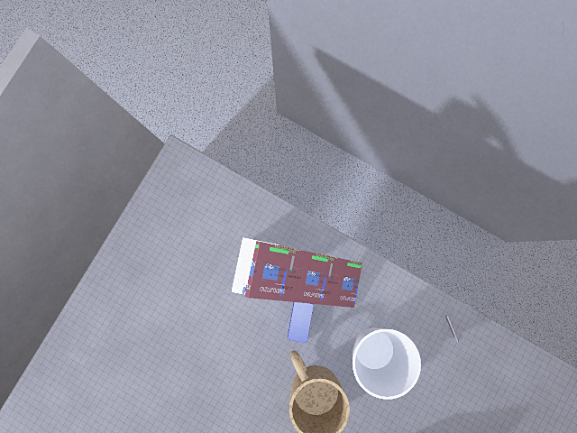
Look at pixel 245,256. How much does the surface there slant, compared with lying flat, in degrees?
Approx. 0°.
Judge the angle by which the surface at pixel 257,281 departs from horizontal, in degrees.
Approx. 40°.
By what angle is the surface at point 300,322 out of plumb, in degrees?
Approx. 90°.
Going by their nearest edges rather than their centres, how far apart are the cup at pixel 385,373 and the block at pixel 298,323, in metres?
Approx. 0.06 meters.
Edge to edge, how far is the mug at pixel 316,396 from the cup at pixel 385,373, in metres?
Approx. 0.02 meters.
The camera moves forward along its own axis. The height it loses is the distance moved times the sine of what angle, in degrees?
Approx. 85°.
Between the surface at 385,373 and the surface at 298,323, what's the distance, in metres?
Approx. 0.14 meters.
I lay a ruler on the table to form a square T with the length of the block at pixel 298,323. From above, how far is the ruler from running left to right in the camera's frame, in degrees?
Approx. 11°.
